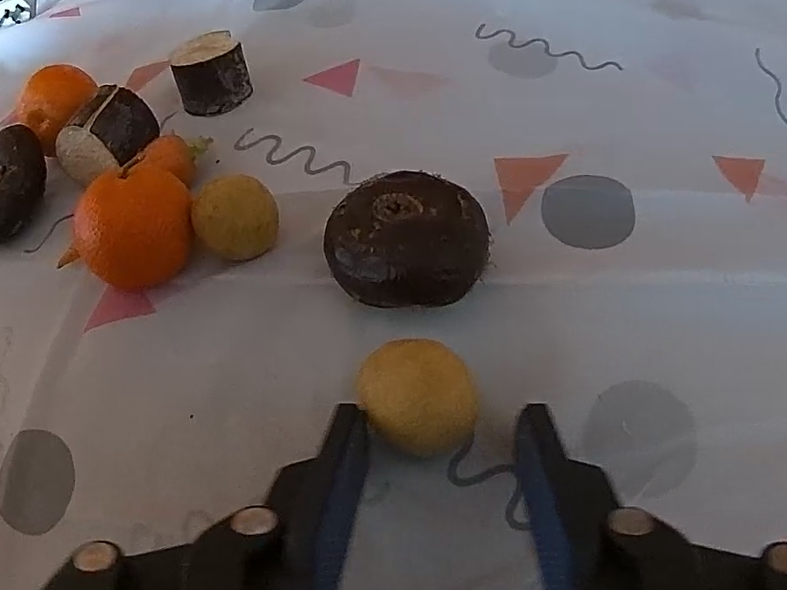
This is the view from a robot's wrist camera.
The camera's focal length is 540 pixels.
Prompt: If the gripper were directly over the dark brown-black round fruit at [2, 192] but should be over the biggest dark fruit at [410, 235], which way should it shift to correct the error, left or right?
Response: right

Prompt: Suppose someone pokes the dark brown-black round fruit at [2, 192] so it slides left in the picture; does it go away from the centre or toward the centre of the frame?
Response: away from the centre

Prompt: With y measured upward from the image's bottom edge, which of the biggest dark fruit at [410, 235] or the small round tan fruit at [415, 389] comes first when sorting by y descending?
Response: the biggest dark fruit

Prompt: If this photo were rotated 180 degrees, which would then sit nearer the bottom edge, the dark brown-black round fruit at [2, 192] or the small round tan fruit at [415, 389]?
Response: the dark brown-black round fruit

